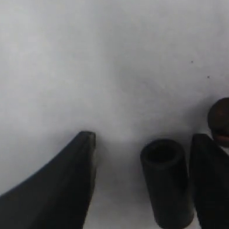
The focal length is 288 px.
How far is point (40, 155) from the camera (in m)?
0.126
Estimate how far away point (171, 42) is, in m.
0.111
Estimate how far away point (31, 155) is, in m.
0.126
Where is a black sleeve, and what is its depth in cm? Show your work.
Position in the image: (166, 182)
Opposite edges: (147, 187), (188, 181)
Size in the image = √((188 − 147)² + (187 − 181)²) = 41 px
Real size ≈ 1.7 cm
Depth = focal length × real size ÷ size in the image = 288 × 1.7 ÷ 41 = 11.9 cm
